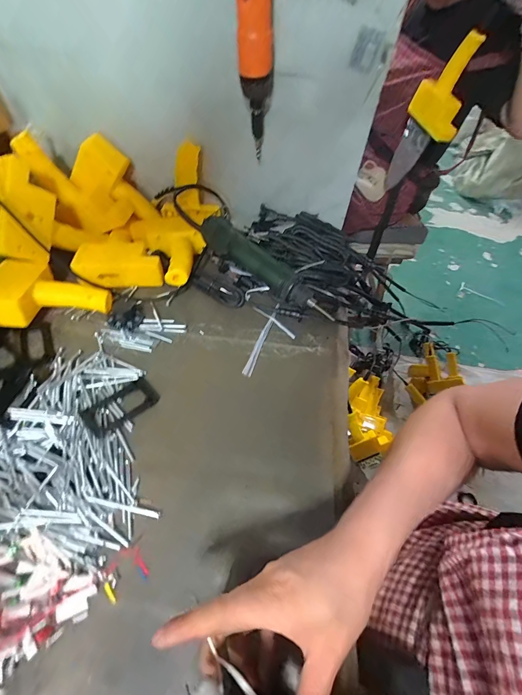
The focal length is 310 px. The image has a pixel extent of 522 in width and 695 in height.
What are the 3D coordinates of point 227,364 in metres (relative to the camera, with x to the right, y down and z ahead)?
(-0.044, 0.022, 0.407)

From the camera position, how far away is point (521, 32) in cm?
57.3

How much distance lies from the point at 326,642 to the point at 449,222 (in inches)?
95.02

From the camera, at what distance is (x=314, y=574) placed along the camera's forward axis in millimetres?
212

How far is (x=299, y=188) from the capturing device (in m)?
0.506

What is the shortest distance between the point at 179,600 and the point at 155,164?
61.7 centimetres

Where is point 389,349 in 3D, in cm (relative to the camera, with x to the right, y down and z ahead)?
(55.7, 0.8, 136.1)

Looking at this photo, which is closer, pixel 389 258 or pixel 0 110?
pixel 0 110

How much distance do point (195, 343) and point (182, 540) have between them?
232 millimetres

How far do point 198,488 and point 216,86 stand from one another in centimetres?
50.0

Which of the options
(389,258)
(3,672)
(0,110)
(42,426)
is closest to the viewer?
(3,672)

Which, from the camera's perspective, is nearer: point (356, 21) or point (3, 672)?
point (3, 672)

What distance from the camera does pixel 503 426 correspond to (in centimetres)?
26.5

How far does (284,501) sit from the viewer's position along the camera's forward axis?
31.2 cm

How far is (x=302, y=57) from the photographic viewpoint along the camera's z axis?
380mm

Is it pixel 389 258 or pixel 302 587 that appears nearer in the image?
pixel 302 587

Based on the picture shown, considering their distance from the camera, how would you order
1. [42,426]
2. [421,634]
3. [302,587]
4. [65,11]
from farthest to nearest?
[65,11], [42,426], [421,634], [302,587]

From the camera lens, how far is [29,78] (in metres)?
0.450

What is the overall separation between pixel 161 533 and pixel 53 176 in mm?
520

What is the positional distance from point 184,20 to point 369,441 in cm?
101.2

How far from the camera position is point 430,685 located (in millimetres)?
248

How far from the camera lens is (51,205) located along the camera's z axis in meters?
0.449

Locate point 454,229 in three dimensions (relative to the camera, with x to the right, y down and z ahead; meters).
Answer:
(1.199, -0.729, 1.938)
